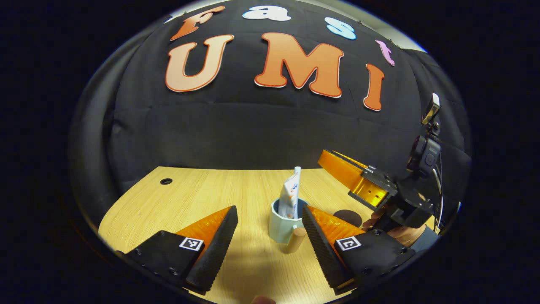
> Could you estimate how far point 243,150 is from the camera (cm)?
56.8cm
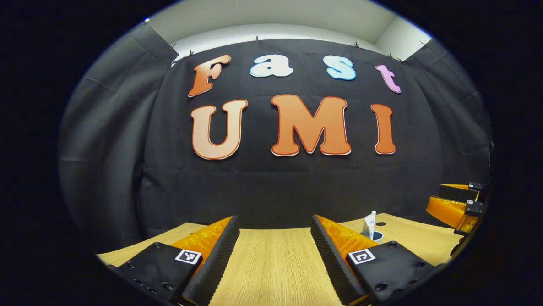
> Could you estimate how far point 251,225 is from the camera (cm)?
45.3cm
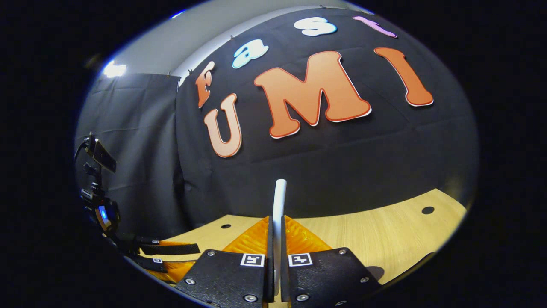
> Could you estimate how far point 321,251 is from the camera (cm)?
6.2cm
